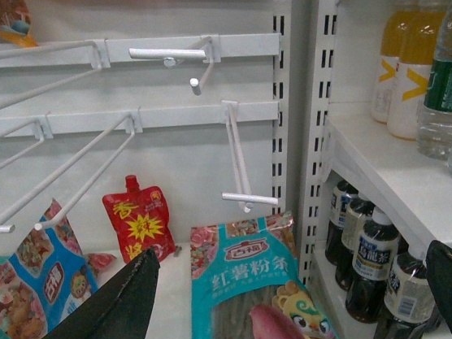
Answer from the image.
Need the left-right offset of the green label located at column 451, row 77 wrt the fingertips. 20.5 centimetres to the right
